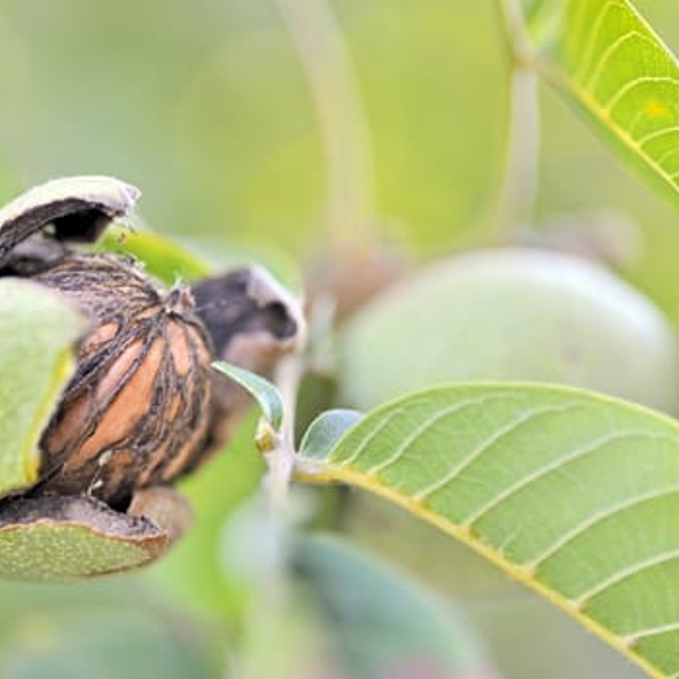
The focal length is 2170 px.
<question>What depth does the camera see the green leaf at (257, 392) at?</question>
<answer>Somewhere near 24.9 cm.</answer>
<question>Let me know the depth of the brown walnut shell.</question>
<answer>About 26.2 cm from the camera.</answer>
<question>how far away is the spot at (582, 39) from the camera in this shot</question>
<answer>Somewhere near 28.1 cm.</answer>
<question>How far does the camera sit from the spot at (536, 394)?</question>
<answer>Roughly 24.7 cm.</answer>
<question>What distance is the spot at (404, 487) from the camera at?</question>
<answer>25.6 cm from the camera.</answer>
<question>dist the green leaf at (257, 392) to the brown walnut shell at (127, 383)?</question>
<answer>~2.1 cm</answer>
